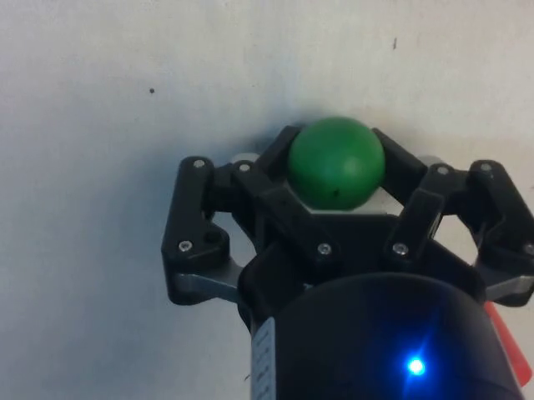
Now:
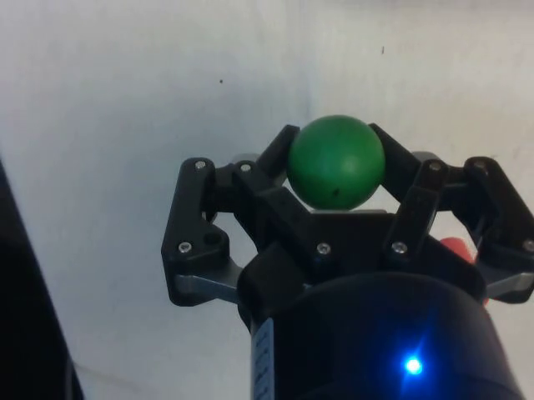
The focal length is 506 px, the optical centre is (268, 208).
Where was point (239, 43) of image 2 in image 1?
[177, 32]
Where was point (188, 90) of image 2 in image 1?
[102, 104]
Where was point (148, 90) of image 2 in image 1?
[36, 105]
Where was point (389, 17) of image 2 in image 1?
out of view
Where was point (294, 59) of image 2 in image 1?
[264, 56]
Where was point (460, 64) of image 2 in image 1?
[504, 62]
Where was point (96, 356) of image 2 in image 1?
out of view
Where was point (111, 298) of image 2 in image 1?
[13, 386]
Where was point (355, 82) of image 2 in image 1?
[353, 89]
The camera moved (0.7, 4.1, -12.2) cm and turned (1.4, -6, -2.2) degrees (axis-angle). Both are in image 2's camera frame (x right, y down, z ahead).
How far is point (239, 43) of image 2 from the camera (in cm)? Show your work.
In image 1: (177, 32)
Lens distortion: small
Without the rotation = (177, 32) rotated by (-1.4, 6, 2.2) degrees = (238, 46)
Disparity in y = 46 - 43 = 3 px, too small to triangulate
Depth ≈ 35.2 cm
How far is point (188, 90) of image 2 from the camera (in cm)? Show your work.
In image 1: (102, 104)
Lens distortion: small
Without the rotation = (102, 104) rotated by (-1.4, 6, 2.2) degrees = (163, 114)
Disparity in x = 163 - 188 = -25 px
Pixels from centre = 163 - 268 = -105 px
Depth = (focal length · move right - pixels from centre · move ahead) / disparity = (506 · 0.7 - (-105) · (-12.2)) / (-25) = (354.2 - 1281) / (-25) = -926.8 / (-25) = 37.1 cm
